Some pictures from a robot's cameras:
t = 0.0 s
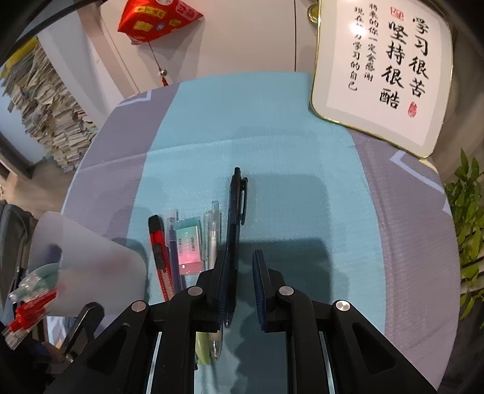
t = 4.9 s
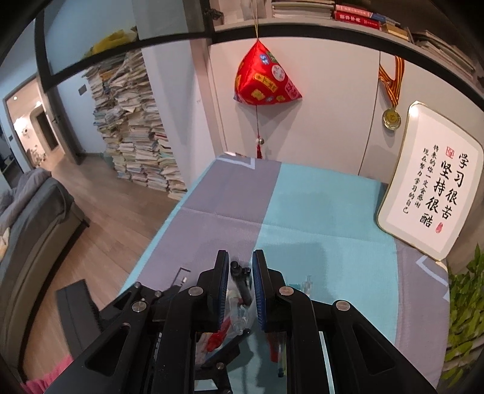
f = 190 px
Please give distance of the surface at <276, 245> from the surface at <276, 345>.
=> 150 mm
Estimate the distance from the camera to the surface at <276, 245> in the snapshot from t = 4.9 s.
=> 282 mm
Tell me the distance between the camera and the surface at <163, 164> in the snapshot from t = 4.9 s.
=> 1012 mm
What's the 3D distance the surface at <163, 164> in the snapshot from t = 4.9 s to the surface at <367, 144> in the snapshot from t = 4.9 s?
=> 1014 mm
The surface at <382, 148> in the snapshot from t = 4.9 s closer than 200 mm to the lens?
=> no
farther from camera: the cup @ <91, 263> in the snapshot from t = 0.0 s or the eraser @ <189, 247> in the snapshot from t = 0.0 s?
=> the eraser
